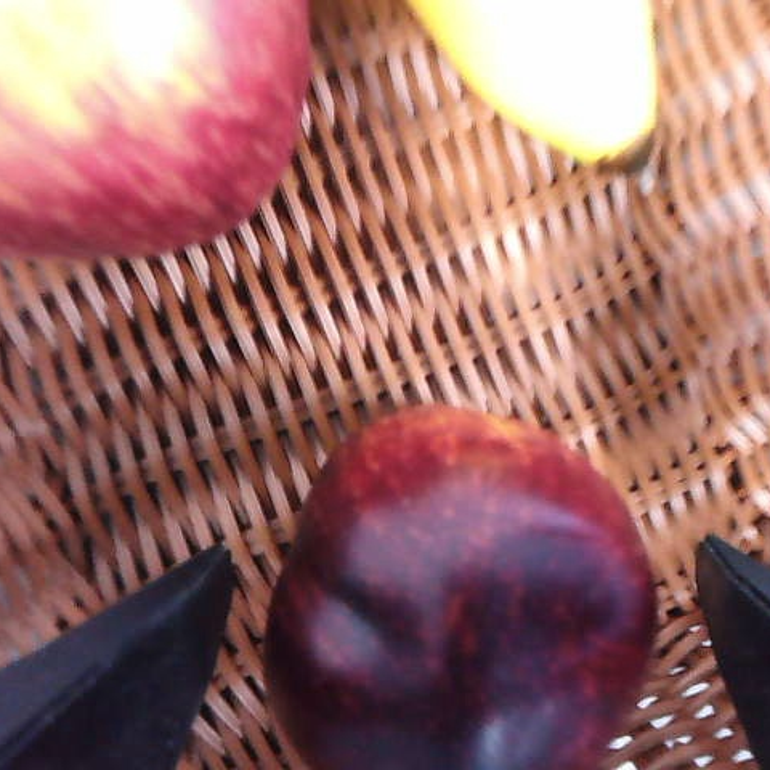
### Cropping in from just one edge, from which edge, bottom or top, would the plum survive longer than the banana?
Options: top | bottom
top

### If you faced the camera, which of your ears, left or right, would be farther from the banana?
Options: left | right
right

### If the red-yellow apple had to be moved to sit on the centre marker, should it go right or left?
Options: left | right
right

### What sign is the banana's horizontal offset from centre if rightward counts as positive, negative or positive?
Options: negative | positive
positive

### If the camera rolled a half turn around its lens axis, which side of the image would the red-yellow apple be on, right or left?
Options: left | right
right

### If you faced the camera, which of your ears, right or left, would be farther from the basket located at column 504, row 289?
Options: left | right
right

